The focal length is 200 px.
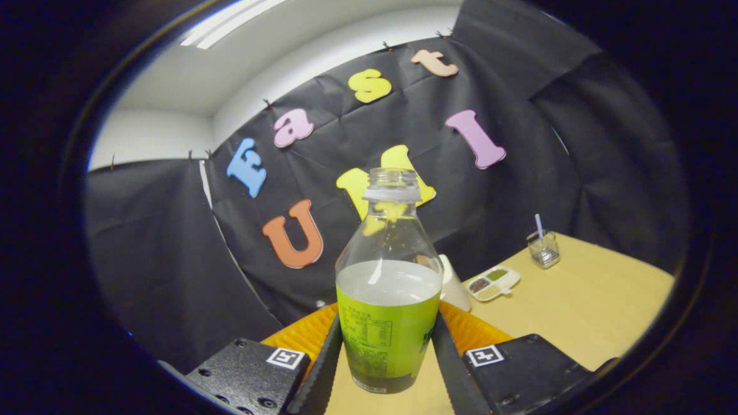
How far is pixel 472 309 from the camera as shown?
47.9 cm

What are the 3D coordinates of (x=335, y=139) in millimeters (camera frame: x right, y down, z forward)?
(-155, -356, 881)

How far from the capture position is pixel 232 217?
922mm

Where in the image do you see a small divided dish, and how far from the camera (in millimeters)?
(494, 283), 533 millimeters

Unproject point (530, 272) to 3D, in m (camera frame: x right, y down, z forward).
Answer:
(0.525, 0.238, 0.474)

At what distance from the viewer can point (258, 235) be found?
0.921 meters

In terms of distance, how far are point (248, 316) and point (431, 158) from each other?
1.181m

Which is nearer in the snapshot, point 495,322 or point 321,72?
point 495,322

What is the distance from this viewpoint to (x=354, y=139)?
862 mm

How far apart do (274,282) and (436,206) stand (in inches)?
33.50

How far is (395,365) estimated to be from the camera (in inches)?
3.39

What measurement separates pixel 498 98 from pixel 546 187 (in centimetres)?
51.9

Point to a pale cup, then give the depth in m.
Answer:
(454, 283), 0.474 m

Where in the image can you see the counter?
(579,302)

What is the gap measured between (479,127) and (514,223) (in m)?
0.489

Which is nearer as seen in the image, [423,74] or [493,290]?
[493,290]

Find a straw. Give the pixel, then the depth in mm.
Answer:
(539,225), 491 mm

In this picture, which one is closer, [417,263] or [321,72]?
[417,263]

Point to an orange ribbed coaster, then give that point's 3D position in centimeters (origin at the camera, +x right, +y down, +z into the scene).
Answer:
(472,330), at (5.5, 7.7, 8.0)

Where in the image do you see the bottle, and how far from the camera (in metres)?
(387, 283), 0.089 metres

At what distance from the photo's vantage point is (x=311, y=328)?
0.095 meters

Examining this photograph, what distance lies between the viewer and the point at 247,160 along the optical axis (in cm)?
97.2

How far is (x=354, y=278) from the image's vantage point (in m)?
0.095
